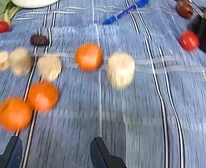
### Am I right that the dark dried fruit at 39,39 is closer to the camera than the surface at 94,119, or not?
no

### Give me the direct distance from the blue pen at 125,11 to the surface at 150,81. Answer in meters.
Straight line: 0.153 m.

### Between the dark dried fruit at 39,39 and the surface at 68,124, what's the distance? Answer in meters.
It comes to 0.137 m.

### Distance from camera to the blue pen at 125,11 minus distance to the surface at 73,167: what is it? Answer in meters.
Just about 0.152 m.

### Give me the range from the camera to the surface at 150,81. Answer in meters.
The surface at 150,81 sits about 0.211 m away.

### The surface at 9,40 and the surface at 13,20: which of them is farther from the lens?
The surface at 13,20.

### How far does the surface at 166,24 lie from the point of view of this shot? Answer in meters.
Depth: 0.277 m.

